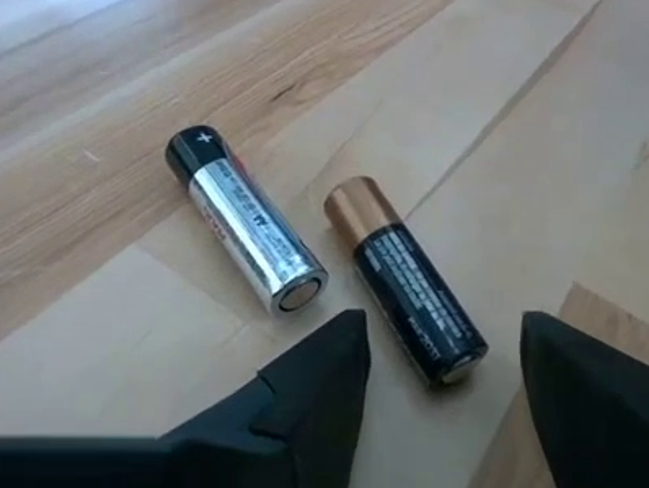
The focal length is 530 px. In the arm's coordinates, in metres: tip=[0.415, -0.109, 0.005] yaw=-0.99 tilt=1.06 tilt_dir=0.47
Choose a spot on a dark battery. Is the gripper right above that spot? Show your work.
Dark battery: pixel (403, 281)
Spot straight below the gripper: (443, 341)
Gap right in the picture ≈ -0.010 m
Gap up in the picture ≈ 0.008 m
Picture right, in the arm's axes = (cos(yaw), sin(yaw)) = (cos(-0.99), sin(-0.99)) = (0.549, -0.836)
Picture up, in the arm's axes = (-sin(yaw), cos(yaw)) = (0.836, 0.549)
Move = gap right × picture right + gap up × picture up = -0.010 × (0.549, -0.836) + 0.008 × (0.836, 0.549) = (0.001, 0.013) m
Goal = tip + move = (0.415, -0.109) + (0.001, 0.013) = (0.416, -0.096) m
Distance to move = √(0.001² + 0.013²) = 0.013 m
Lined up (within 0.02 m)? 0.013 < 0.02, so yes
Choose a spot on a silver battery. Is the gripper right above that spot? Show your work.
Silver battery: pixel (243, 217)
Spot straight below the gripper: (443, 341)
Gap right in the picture ≈ -0.045 m
Gap up in the picture ≈ 0.020 m
Picture right, in the arm's axes = (cos(yaw), sin(yaw)) = (cos(-0.99), sin(-0.99)) = (0.549, -0.836)
Picture up, in the arm's axes = (-sin(yaw), cos(yaw)) = (0.836, 0.549)
Move = gap right × picture right + gap up × picture up = -0.045 × (0.549, -0.836) + 0.020 × (0.836, 0.549) = (-0.008, 0.049) m
Goal = tip + move = (0.415, -0.109) + (-0.008, 0.049) = (0.407, -0.060) m
Distance to move = √((-0.008)² + 0.049²) = 0.050 m
Lined up (within 0.02 m)? 0.050 ≥ 0.02, so no
